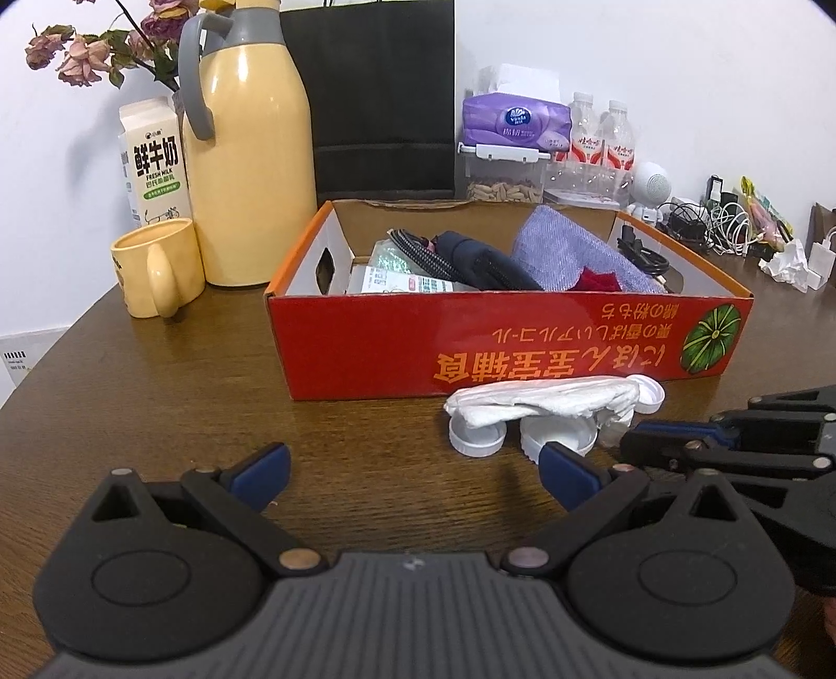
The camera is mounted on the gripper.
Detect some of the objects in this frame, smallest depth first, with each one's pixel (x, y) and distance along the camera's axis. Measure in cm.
1. crumpled white tissue: [612, 401]; 15.7 cm
2. white plastic bottle cap: [579, 435]; 17.8 cm
3. white plastic bottle cap: [485, 441]; 18.6 cm
4. red cardboard box: [332, 343]; 20.1 cm
5. white plastic bottle cap: [652, 395]; 21.2 cm
6. yellow mug: [159, 267]; 27.5 cm
7. purple cloth: [554, 249]; 28.9 cm
8. yellow thermos jug: [247, 143]; 29.8 cm
9. milk carton: [153, 161]; 35.3 cm
10. purple tissue pack: [495, 118]; 40.7 cm
11. clear plastic container: [494, 173]; 44.7 cm
12. clear plastic bottle: [587, 143]; 49.9 cm
13. clear plastic bottle: [618, 136]; 50.0 cm

